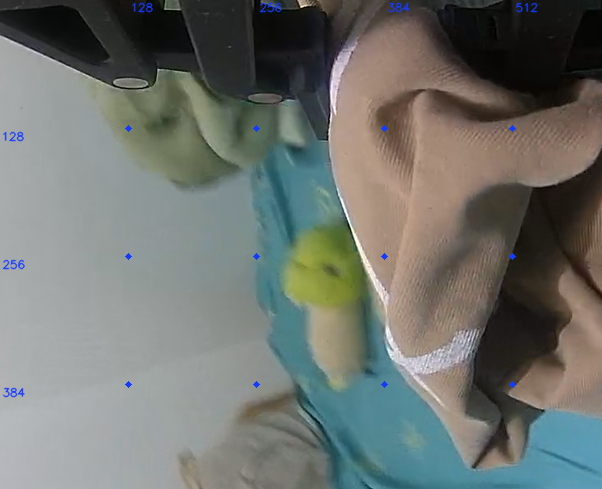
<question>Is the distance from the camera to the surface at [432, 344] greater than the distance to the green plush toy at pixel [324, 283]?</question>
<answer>No</answer>
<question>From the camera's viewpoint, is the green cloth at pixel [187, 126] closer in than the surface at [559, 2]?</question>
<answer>No</answer>
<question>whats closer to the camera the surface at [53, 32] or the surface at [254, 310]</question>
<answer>The surface at [53, 32]</answer>
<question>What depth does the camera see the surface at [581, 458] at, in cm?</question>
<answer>38.4 centimeters</answer>
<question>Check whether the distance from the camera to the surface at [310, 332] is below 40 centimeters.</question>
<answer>No</answer>
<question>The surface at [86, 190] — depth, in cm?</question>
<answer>121.7 centimeters</answer>
